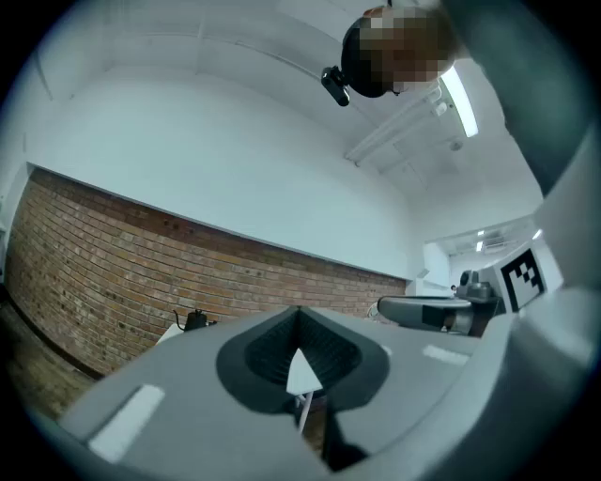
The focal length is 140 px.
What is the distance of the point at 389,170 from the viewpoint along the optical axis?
1.977 meters

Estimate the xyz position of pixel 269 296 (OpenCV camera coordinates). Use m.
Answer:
(-0.210, 0.416, 0.985)

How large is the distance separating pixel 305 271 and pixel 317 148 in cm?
127.6

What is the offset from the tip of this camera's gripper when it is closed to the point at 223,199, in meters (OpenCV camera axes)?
(-0.482, -0.307, 0.713)

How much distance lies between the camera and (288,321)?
92mm

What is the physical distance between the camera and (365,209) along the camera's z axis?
157.4 centimetres

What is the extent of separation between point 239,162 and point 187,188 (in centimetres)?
41.2

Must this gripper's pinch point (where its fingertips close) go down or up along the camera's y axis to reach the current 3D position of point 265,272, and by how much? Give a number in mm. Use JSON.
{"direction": "down", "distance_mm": 191}

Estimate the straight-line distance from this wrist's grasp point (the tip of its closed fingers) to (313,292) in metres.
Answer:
1.135

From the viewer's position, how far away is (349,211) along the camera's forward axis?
1406 millimetres

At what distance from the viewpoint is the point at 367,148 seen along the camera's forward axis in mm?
1461

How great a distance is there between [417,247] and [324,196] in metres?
2.222

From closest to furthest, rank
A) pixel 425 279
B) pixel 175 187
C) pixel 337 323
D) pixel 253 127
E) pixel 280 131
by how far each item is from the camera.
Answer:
pixel 337 323 → pixel 175 187 → pixel 253 127 → pixel 280 131 → pixel 425 279

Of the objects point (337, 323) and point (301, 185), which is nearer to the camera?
point (337, 323)

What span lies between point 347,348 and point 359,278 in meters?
1.608

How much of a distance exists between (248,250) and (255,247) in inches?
2.33

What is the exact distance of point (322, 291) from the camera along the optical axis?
1.215 meters

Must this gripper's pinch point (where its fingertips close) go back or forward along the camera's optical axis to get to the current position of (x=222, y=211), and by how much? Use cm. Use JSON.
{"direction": "forward", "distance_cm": 69.6}

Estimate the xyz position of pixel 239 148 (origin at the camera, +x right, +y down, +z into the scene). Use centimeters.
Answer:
(-44.9, -69.3, 93.1)

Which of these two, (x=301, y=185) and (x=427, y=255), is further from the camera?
(x=427, y=255)

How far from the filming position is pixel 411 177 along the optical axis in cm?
202.5

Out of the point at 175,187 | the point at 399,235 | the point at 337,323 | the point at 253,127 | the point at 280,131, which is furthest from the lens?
the point at 399,235

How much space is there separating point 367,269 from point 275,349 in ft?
5.026

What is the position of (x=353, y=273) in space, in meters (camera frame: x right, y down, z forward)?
(0.588, 0.370, 1.447)

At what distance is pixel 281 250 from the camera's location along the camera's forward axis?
1101 millimetres

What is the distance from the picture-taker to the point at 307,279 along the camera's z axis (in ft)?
3.820

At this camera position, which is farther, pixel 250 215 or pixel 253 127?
pixel 253 127
